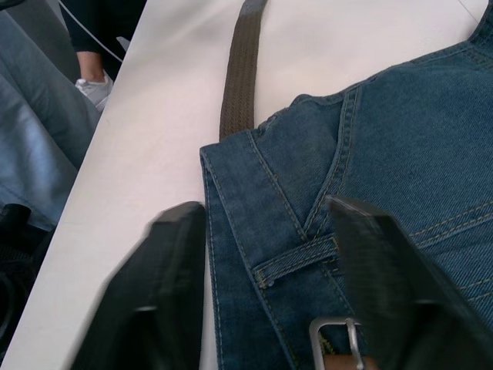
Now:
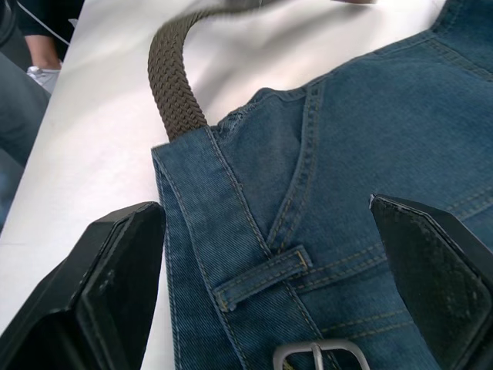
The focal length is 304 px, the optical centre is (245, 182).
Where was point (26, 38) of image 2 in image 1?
[78, 54]
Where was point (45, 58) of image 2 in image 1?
[92, 71]
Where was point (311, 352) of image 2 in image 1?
[345, 326]
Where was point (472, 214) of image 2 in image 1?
out of view
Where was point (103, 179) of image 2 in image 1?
[153, 170]
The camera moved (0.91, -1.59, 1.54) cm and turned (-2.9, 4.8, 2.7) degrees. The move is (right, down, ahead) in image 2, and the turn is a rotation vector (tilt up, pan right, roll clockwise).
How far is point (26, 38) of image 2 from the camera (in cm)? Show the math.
Match in image 1: (78, 54)
Lens distortion: small
Without the rotation = (78, 54) rotated by (2.9, -4.8, -2.7) degrees = (32, 37)
Disparity in x = 32 - 26 = 6 px, too small to triangulate
Estimated depth: about 89.3 cm
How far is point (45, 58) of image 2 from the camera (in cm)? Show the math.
Match in image 1: (92, 71)
Lens distortion: small
Without the rotation = (92, 71) rotated by (2.9, -4.8, -2.7) degrees = (49, 56)
Disparity in x = 49 - 45 = 4 px, too small to triangulate
Estimated depth: about 92.5 cm
